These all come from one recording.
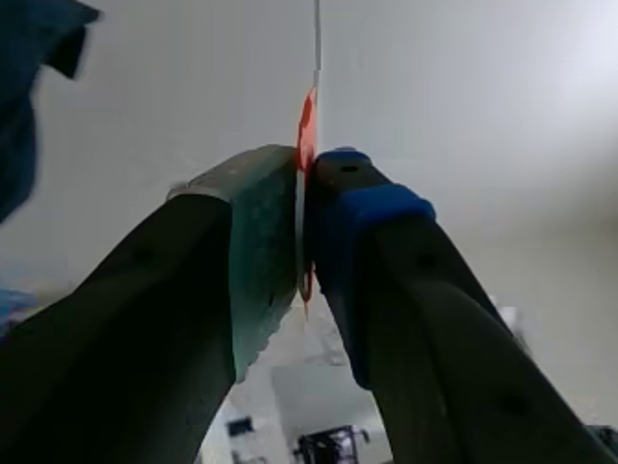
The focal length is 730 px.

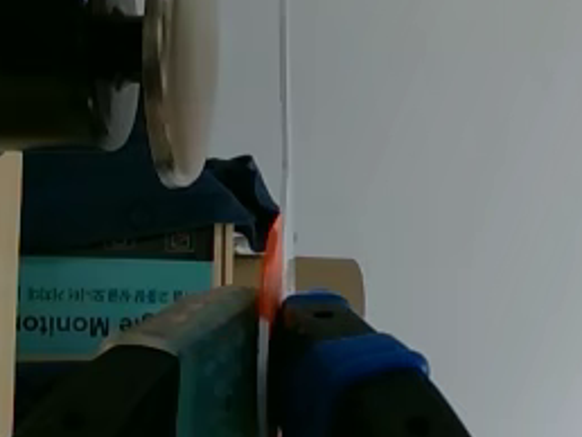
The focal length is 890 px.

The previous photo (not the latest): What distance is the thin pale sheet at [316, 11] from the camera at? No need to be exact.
~1.2 m
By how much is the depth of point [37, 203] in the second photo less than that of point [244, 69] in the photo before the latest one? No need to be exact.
0.8 m
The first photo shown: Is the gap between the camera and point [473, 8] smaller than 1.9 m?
Yes
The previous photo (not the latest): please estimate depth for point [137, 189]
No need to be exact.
~1.7 m
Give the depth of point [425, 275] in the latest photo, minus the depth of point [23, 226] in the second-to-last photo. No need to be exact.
-0.6 m
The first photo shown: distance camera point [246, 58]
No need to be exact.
~1.4 m
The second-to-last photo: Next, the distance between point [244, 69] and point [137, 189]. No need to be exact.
~0.5 m
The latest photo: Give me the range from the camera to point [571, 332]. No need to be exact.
~1.2 m
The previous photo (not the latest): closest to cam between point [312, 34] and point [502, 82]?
Point [312, 34]
